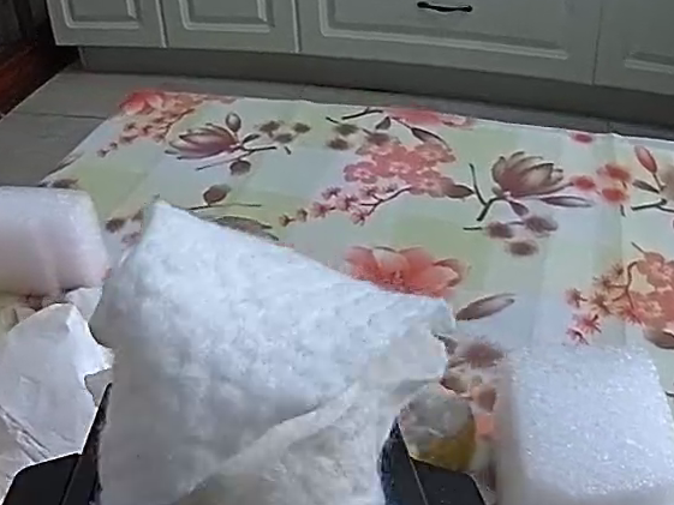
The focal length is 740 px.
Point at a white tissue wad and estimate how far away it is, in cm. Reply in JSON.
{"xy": [260, 379], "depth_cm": 8.5}
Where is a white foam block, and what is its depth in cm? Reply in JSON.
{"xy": [594, 476], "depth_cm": 21.2}
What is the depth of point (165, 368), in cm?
9.1
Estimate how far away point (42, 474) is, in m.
0.095
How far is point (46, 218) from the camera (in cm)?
37.8
